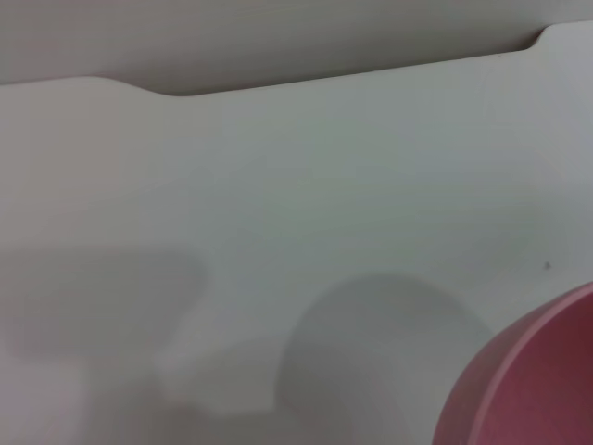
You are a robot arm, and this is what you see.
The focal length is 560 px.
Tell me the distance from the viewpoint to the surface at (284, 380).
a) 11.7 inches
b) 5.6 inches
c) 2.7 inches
a) 11.7 inches
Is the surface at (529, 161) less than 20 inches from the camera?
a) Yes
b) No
a) Yes
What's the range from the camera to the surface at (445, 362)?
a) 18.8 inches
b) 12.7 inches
b) 12.7 inches
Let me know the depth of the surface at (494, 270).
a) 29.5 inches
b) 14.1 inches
b) 14.1 inches
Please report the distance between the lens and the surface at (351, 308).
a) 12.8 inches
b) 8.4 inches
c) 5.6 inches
a) 12.8 inches
